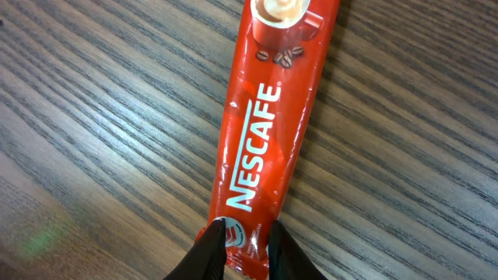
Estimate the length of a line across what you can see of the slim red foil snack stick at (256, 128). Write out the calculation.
Real size ≈ 2.8 cm
Edge pixels: (223, 120), (301, 140)
Apparent size = √((301 − 223)² + (140 − 120)²) = 81 px
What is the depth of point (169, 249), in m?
0.124
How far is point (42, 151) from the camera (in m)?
0.131
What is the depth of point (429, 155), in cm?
8.6
